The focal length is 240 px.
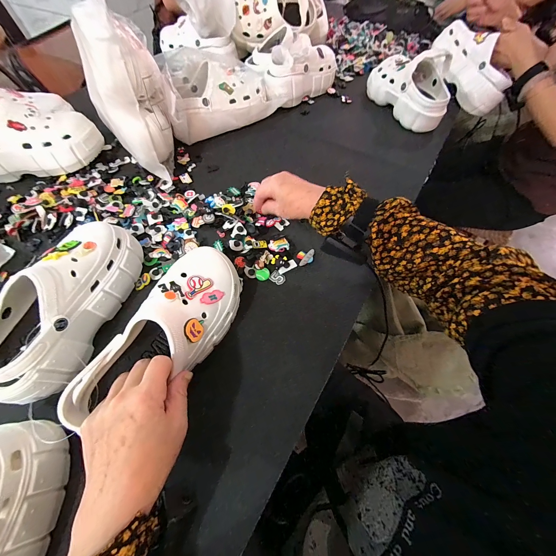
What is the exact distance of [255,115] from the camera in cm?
60.2

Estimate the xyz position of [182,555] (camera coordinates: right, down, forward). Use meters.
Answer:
(-0.097, 0.282, 0.243)

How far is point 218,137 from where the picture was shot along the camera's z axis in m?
0.610

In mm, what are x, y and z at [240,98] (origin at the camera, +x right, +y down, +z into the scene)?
(-91, -432, 576)

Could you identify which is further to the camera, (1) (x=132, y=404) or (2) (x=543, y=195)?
(2) (x=543, y=195)

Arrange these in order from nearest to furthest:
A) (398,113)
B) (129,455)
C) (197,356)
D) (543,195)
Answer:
(129,455)
(197,356)
(398,113)
(543,195)

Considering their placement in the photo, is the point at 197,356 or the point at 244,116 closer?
the point at 197,356

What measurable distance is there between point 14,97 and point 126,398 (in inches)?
29.12

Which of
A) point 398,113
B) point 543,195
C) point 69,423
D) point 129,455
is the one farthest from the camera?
point 543,195

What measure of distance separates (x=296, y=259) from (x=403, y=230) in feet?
0.583

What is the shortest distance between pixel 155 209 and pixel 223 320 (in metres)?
0.304

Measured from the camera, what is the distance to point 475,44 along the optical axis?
0.630 metres

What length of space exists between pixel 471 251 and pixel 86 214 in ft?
2.025

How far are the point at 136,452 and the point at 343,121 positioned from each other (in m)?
0.768

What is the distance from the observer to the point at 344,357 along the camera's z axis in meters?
1.016

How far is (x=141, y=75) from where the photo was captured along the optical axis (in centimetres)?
38.7

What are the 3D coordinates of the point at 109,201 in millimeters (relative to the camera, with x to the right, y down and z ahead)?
(-338, -154, 480)

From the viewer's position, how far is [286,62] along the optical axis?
594mm

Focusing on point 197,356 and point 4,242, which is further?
point 4,242

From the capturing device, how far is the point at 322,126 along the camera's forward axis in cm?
62.7

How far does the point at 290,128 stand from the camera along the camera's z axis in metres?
0.622

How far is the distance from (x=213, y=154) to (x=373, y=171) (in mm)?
378

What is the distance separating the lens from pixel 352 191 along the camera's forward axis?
321 mm
